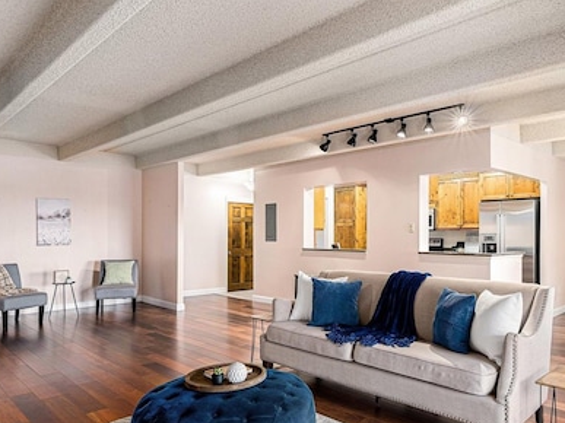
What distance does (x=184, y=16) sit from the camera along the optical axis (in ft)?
10.8

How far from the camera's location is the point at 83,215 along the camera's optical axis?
8.56 metres

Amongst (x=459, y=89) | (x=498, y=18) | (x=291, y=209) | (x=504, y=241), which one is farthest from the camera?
(x=291, y=209)

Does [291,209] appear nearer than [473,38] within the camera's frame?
No

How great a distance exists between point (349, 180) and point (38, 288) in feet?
17.4

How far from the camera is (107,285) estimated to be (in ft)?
25.3

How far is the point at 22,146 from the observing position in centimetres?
802

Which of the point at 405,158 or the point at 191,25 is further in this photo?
the point at 405,158

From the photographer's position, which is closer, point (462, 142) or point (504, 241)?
point (462, 142)

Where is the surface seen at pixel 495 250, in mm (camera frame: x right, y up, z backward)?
(3296, -593, -6703)

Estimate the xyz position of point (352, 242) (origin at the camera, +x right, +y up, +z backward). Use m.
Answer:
(1.35, -0.60, -8.63)

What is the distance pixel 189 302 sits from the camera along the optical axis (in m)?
8.67

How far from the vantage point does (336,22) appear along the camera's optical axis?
3106 millimetres

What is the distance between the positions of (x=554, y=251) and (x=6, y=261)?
331 inches

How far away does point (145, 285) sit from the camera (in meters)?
8.99

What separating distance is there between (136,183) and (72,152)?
1.52 meters

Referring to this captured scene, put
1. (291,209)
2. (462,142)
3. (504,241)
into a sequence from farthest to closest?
(291,209)
(504,241)
(462,142)

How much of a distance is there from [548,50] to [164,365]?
4184 millimetres

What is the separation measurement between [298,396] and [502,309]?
4.48 ft

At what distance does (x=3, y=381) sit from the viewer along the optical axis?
421 cm

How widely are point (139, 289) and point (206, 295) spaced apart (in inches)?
49.4

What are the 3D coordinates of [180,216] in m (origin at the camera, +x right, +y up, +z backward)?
(-1.63, -0.10, -8.00)

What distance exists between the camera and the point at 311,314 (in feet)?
12.9
